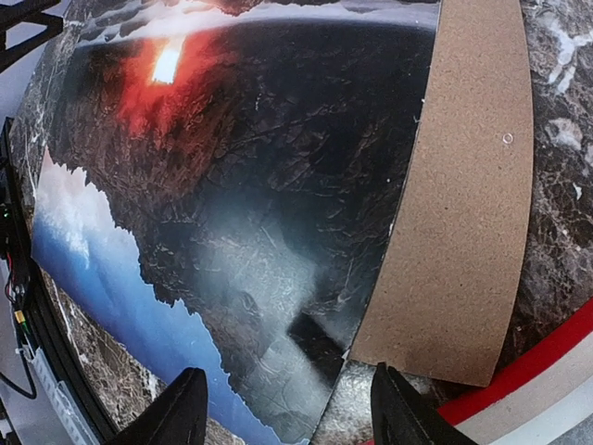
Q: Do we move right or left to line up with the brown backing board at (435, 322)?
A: Right.
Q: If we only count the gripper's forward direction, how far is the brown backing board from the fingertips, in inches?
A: Approximately 0.6 inches.
